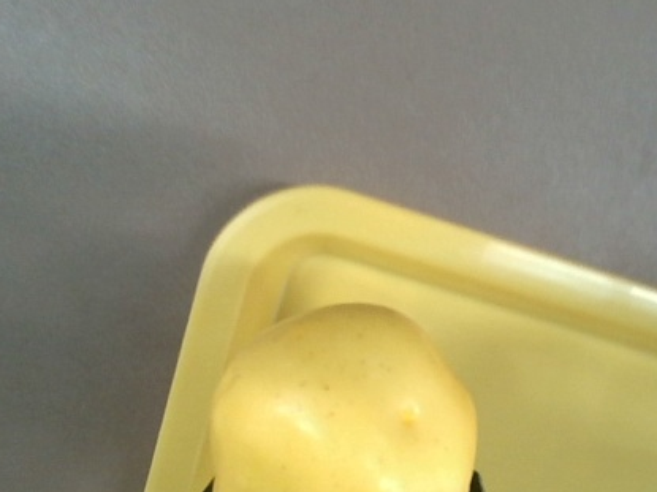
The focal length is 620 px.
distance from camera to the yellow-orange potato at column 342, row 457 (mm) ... 125
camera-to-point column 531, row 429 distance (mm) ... 219
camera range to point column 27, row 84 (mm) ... 223
